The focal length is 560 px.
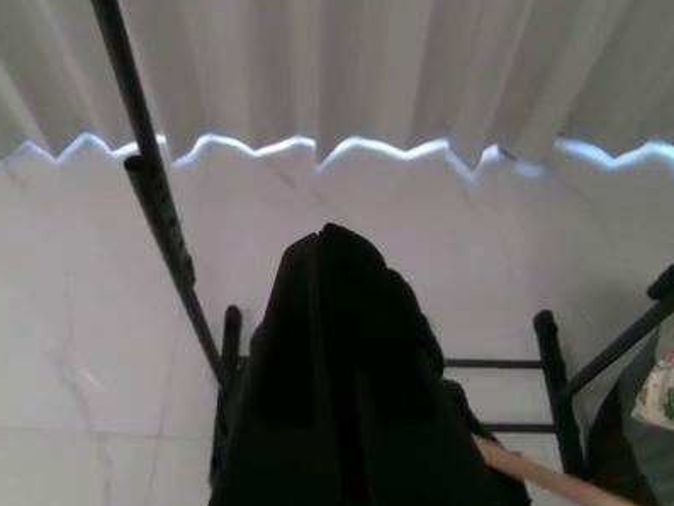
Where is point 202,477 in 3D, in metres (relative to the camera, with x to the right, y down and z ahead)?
(-0.272, 0.457, 1.083)

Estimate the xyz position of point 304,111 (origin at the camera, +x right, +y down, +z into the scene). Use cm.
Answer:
(-8.6, -37.0, 144.6)

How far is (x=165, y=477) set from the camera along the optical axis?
1.08m

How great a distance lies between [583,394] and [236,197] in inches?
37.21

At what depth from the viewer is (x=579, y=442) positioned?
1.17 metres

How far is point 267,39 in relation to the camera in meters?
1.27

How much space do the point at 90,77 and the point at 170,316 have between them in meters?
0.65

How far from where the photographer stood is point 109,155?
1527mm

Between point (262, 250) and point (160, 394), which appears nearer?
point (160, 394)

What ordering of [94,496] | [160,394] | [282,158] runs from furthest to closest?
[282,158], [160,394], [94,496]

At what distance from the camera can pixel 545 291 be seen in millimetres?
1374

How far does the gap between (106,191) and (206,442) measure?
0.76 m

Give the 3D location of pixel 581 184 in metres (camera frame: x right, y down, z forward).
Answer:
(0.650, -0.184, 1.553)

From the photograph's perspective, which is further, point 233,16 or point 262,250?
point 262,250

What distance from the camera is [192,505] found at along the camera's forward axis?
3.456ft

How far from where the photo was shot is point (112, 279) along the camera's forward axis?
1315 mm

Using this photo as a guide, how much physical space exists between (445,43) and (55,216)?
1069mm

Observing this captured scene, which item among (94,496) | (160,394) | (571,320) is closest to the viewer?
(94,496)

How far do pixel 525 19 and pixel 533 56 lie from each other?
0.12 m

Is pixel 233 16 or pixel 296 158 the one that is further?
pixel 296 158

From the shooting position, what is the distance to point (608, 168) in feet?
5.20

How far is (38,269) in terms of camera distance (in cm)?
131.5

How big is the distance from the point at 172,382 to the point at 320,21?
86.0 centimetres
